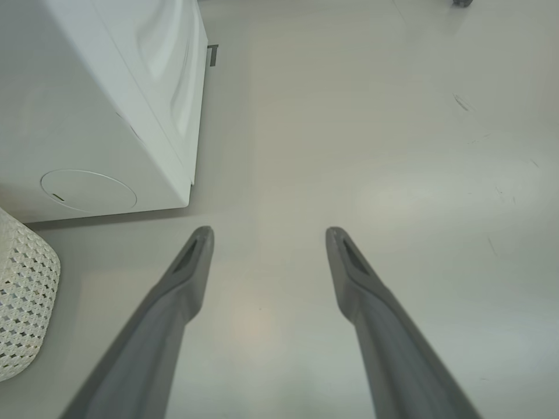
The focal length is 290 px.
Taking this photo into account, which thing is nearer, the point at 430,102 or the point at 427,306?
the point at 427,306

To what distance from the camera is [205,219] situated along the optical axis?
434 mm

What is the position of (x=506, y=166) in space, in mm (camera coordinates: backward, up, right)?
(-449, 63, 337)

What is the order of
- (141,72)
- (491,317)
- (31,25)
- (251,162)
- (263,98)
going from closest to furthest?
(31,25)
(141,72)
(491,317)
(251,162)
(263,98)

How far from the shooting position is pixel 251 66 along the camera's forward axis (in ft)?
2.133

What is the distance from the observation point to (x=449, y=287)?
35.6cm

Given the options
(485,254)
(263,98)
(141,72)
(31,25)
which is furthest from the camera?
(263,98)

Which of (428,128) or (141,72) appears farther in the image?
(428,128)

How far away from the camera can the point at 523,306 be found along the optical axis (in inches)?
13.27

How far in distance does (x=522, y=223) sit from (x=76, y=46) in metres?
0.528

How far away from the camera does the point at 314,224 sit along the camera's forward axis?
41.7cm

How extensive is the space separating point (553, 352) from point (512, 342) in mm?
43

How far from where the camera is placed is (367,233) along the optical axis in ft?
1.326

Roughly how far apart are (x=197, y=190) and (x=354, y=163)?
0.853ft

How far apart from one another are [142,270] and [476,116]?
1.952 ft

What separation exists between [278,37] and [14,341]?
29.91 inches

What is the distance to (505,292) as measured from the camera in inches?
13.70

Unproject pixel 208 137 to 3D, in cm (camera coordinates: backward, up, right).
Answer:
(-53.6, 13.5, -13.6)

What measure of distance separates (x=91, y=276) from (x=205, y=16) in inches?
30.00

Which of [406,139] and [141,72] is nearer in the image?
[141,72]

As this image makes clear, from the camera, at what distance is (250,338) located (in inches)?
13.18

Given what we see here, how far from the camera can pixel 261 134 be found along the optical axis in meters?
0.529

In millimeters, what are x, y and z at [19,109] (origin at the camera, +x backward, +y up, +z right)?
(-236, 91, -232)
